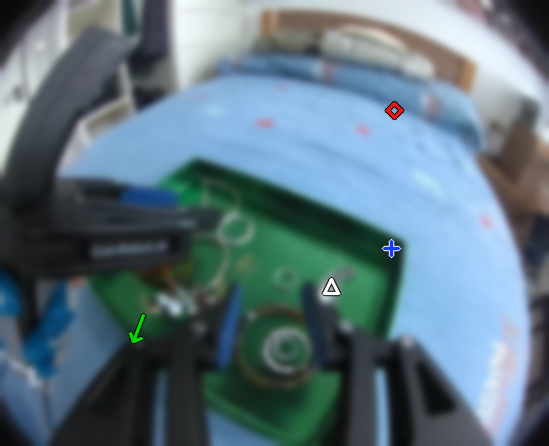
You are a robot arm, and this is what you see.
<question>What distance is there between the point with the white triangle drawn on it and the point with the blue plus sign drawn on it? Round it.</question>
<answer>9 cm</answer>
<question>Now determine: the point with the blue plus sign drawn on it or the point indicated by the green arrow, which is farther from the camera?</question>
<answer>the point with the blue plus sign drawn on it</answer>
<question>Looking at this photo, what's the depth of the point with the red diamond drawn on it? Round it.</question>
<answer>67 cm</answer>
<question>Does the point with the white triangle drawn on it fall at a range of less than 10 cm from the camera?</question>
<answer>no</answer>
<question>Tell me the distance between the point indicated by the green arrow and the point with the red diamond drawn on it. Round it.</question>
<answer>100 cm</answer>
